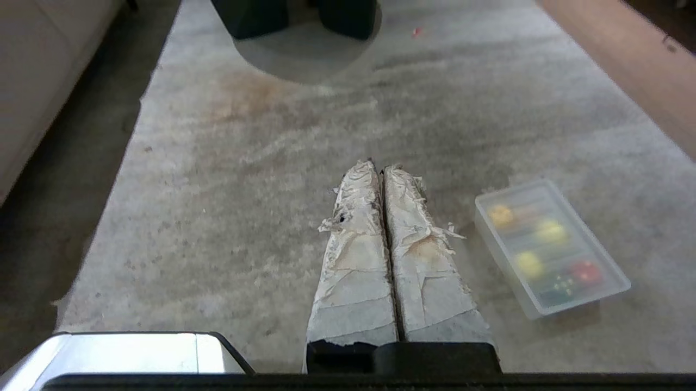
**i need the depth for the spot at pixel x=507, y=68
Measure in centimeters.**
113 centimeters

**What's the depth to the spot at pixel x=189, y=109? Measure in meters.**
1.14 meters

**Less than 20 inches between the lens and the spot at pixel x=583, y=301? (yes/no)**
no

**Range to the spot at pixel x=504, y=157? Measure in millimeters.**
909 millimeters

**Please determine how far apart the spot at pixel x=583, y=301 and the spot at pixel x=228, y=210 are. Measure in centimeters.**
78 centimeters

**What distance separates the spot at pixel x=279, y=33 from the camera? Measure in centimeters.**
138 centimeters

